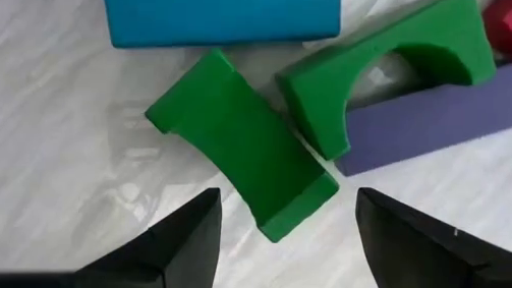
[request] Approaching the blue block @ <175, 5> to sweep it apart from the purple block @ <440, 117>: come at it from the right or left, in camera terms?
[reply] right
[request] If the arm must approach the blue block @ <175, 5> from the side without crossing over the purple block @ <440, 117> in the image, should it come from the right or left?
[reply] left
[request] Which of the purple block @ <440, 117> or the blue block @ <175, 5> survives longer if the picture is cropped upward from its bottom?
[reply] the blue block
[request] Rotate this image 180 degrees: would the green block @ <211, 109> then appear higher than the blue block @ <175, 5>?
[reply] yes
